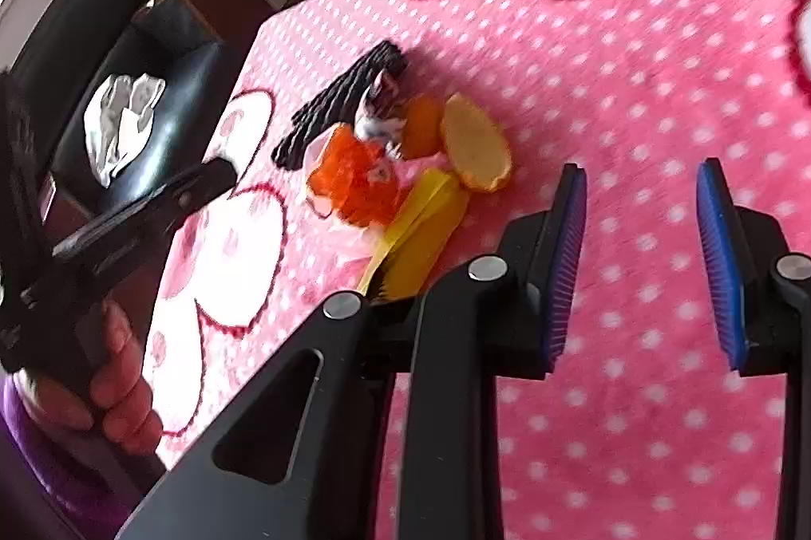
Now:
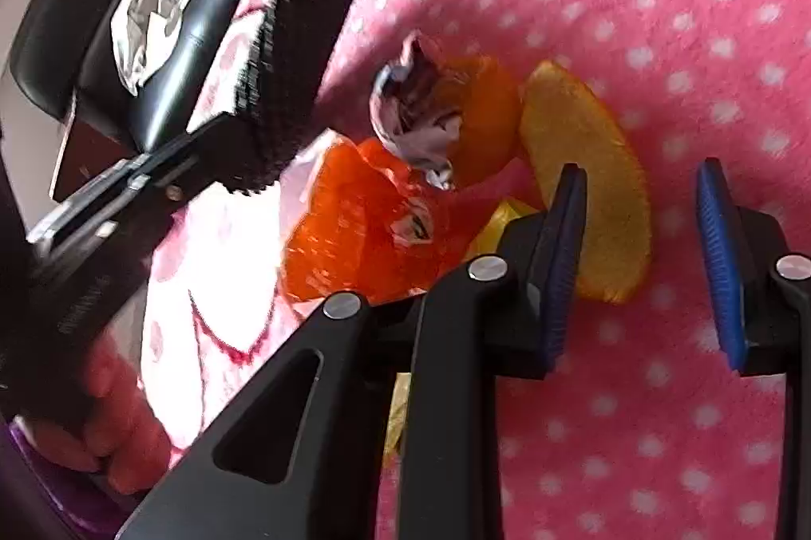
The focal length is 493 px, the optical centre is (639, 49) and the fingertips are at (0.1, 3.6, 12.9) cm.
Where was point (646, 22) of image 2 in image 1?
[513, 73]
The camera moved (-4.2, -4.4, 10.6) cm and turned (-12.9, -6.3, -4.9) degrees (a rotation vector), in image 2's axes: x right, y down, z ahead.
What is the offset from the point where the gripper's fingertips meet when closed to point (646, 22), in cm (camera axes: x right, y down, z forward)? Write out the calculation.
In image 1: (513, 73)
Lens distortion: too large to triangulate
Estimated depth ≈ 16.5 cm
Right of the camera = (x - centre x) × depth / focal length = (646 - 639) × 16.5 / 493 = 0.2 cm
Down from the camera = (y - centre y) × depth / focal length = (22 - 49) × 16.5 / 493 = -0.9 cm
From the fingertips = (right, down, depth) - fingertips = (0.2, -0.9, 16.5) - (0.1, 3.6, 12.9) = (0.1, -4.5, 3.6) cm
Between the fingers? no
